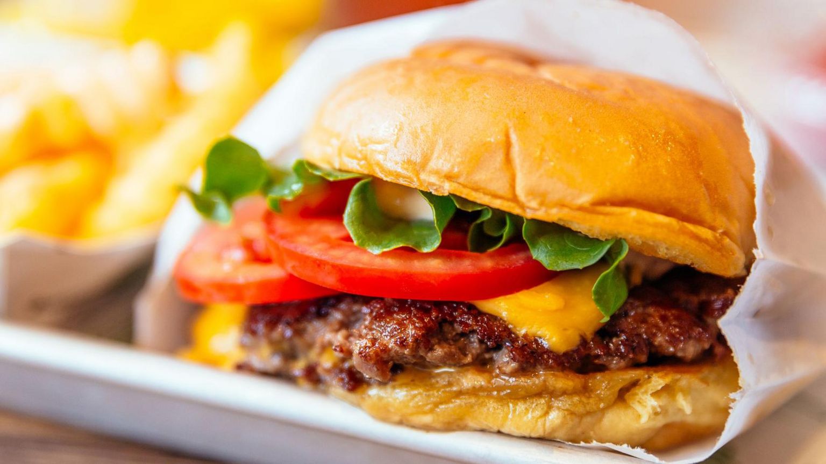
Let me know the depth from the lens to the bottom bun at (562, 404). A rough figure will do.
I'd estimate 23 centimetres.
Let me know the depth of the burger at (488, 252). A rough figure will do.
I'd estimate 23 centimetres.
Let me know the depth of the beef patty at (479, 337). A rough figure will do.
I'd estimate 23 centimetres.
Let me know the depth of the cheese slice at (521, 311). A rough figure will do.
I'd estimate 23 centimetres.
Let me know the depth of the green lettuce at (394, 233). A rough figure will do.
I'd estimate 24 centimetres.
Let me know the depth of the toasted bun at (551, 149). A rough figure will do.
I'd estimate 22 centimetres.
